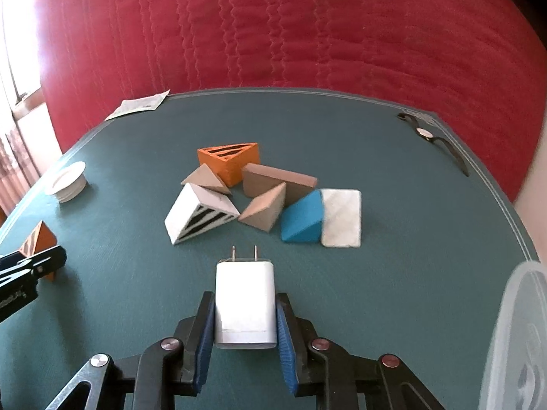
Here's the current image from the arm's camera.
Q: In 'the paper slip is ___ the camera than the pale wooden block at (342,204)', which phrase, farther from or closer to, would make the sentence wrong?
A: Closer to.
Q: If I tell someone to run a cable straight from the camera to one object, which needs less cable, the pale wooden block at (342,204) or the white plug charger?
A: The white plug charger.
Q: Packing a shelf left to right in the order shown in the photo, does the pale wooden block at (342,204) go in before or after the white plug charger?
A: After.
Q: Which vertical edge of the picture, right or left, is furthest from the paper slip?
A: Right.
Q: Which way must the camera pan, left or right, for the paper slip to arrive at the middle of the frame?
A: Left.
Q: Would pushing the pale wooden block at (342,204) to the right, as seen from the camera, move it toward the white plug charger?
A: No.
